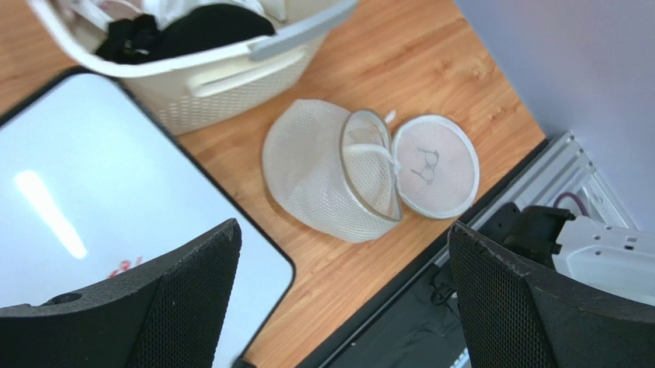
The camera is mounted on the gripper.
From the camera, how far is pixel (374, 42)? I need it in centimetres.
Roughly 58.0 cm from the viewpoint.
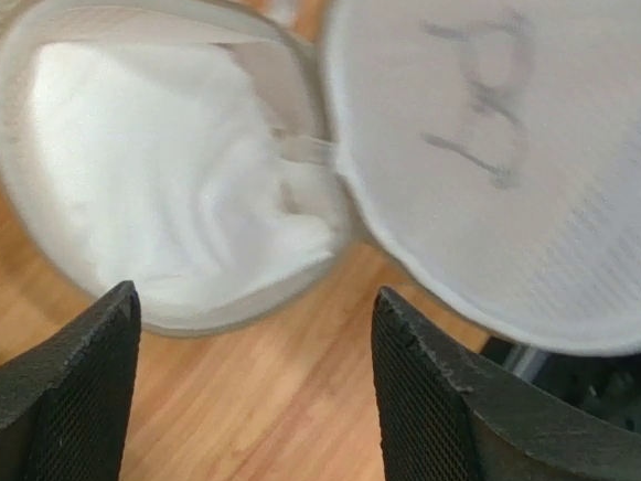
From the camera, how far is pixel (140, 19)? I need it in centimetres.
Roughly 31.2 cm from the viewpoint.
